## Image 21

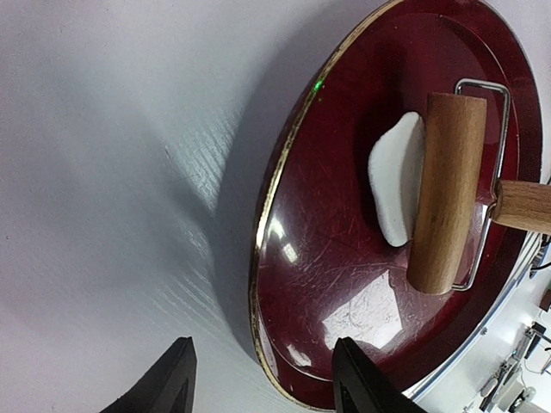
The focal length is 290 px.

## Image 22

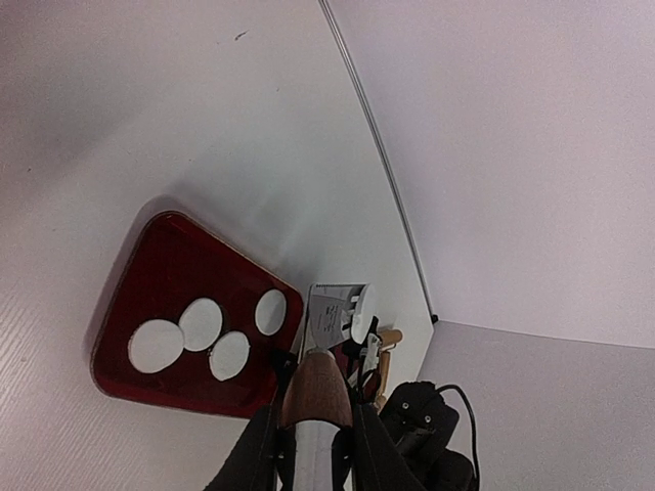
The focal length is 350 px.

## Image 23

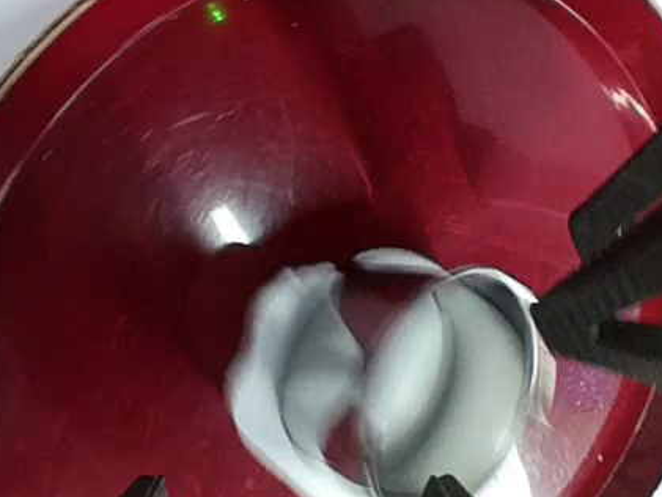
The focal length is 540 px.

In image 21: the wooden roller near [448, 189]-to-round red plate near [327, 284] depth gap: 3.3 cm.
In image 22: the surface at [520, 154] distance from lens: 52.9 cm.
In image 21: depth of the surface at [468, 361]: 32.7 cm.
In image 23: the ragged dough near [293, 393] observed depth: 13.1 cm.
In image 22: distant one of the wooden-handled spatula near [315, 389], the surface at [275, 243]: The surface at [275, 243].
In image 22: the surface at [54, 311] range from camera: 21.0 cm.
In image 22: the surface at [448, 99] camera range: 52.4 cm.
